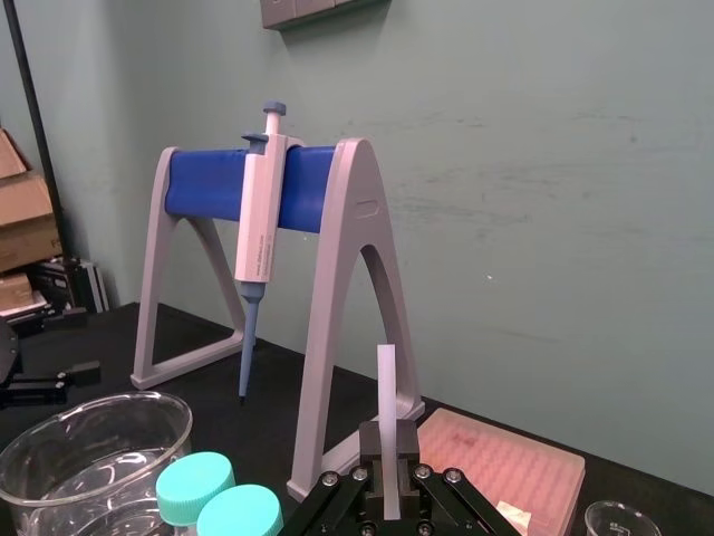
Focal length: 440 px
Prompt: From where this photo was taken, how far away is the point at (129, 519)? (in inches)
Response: 8.3 inches

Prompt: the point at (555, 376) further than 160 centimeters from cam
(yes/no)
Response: No

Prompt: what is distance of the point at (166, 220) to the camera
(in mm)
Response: 497 millimeters

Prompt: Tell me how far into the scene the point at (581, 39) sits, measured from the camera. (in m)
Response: 0.542 meters

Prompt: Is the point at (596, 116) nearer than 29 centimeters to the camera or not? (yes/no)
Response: No

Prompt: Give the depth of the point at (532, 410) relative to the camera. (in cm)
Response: 70.8 centimeters

